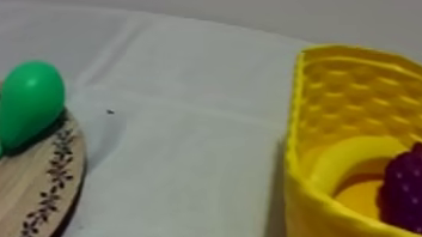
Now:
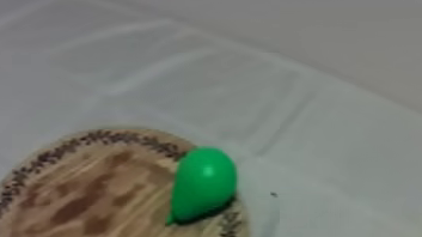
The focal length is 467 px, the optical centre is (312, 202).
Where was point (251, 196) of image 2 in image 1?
[85, 117]
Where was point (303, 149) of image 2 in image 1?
[136, 72]
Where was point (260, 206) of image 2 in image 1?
[96, 125]
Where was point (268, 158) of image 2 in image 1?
[101, 85]
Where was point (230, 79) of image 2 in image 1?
[56, 33]
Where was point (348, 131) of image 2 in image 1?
[183, 52]
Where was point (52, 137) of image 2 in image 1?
out of view
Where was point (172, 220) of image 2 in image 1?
[2, 152]
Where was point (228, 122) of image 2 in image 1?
[57, 65]
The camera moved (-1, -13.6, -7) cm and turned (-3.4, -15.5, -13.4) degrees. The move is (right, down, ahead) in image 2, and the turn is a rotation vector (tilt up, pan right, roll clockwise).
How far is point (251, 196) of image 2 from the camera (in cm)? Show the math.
Same point in image 1: (85, 117)
Lens distortion: too large to triangulate
Depth ~ 51.4 cm
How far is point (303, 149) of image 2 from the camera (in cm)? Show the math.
Same point in image 1: (136, 72)
Lens distortion: too large to triangulate
Depth ~ 57.2 cm
